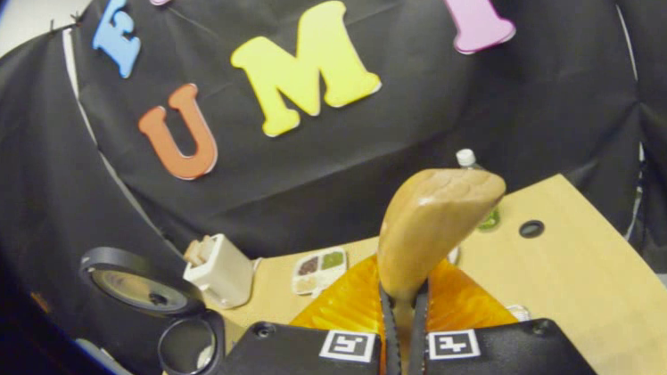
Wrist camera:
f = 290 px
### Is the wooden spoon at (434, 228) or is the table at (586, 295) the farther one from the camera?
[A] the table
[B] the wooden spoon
A

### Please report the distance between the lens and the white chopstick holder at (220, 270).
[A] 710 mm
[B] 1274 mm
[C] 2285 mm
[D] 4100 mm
A

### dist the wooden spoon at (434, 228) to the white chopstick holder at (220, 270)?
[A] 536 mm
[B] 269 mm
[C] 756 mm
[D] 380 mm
C

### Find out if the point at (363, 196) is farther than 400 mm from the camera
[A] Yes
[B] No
A

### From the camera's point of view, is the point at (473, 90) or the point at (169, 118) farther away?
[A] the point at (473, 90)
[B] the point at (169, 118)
B

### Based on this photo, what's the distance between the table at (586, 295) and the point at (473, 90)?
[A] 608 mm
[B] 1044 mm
A

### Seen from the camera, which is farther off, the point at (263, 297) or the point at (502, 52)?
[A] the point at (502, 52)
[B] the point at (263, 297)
B

